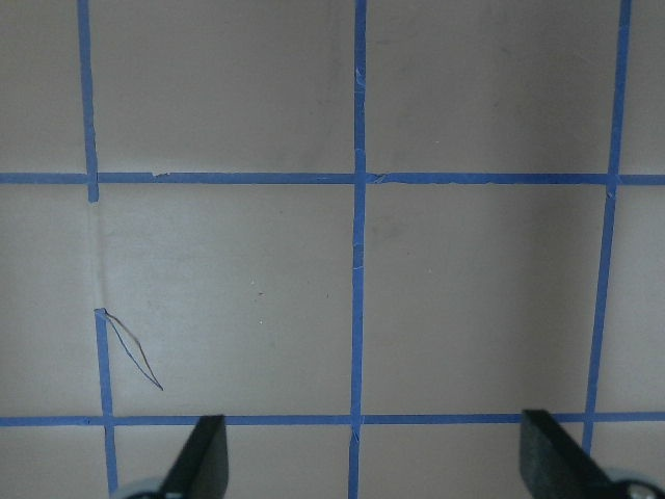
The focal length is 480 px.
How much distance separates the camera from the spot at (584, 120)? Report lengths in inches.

17.6

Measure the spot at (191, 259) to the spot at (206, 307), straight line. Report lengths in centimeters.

4.8

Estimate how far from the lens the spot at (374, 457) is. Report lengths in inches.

19.5

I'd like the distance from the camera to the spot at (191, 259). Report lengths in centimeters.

45.8

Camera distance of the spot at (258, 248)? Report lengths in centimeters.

45.8

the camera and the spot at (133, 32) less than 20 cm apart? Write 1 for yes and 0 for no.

0

